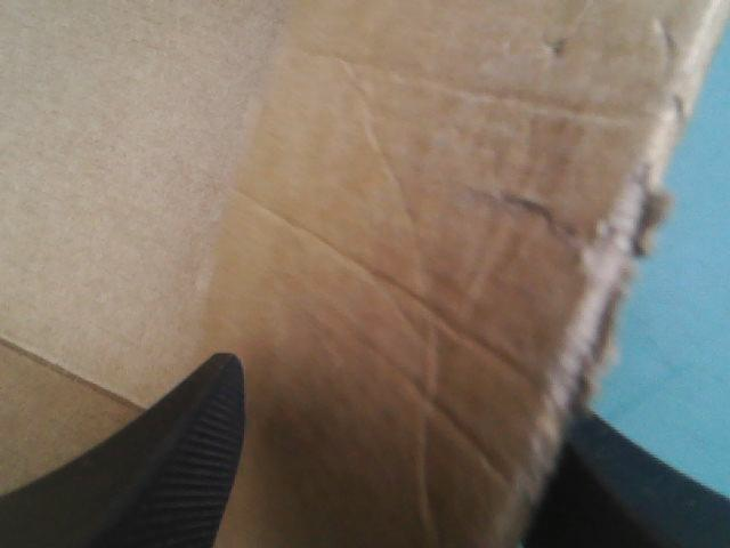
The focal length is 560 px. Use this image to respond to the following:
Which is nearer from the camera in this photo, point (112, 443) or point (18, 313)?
point (112, 443)

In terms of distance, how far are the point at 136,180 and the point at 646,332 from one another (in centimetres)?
18.2

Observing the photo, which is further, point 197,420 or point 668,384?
point 668,384

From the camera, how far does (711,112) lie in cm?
17.7

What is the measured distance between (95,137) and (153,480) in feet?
0.555

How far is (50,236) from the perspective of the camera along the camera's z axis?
0.703 feet

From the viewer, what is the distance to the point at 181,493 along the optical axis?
86 mm

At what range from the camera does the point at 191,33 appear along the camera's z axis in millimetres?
202

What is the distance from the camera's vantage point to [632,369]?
0.181m

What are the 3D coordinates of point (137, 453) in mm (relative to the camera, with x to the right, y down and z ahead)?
(-32, 29, 80)

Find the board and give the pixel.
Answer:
(435, 228)

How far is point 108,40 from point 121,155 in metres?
0.042

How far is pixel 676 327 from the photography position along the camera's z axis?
17.9 cm

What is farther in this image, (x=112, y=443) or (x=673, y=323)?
(x=673, y=323)

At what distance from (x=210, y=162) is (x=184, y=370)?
0.075 meters

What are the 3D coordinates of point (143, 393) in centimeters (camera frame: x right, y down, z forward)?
(-8.1, 5.3, 20.8)

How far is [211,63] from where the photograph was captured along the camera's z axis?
0.659ft

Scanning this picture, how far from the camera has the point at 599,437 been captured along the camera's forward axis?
3.44 inches
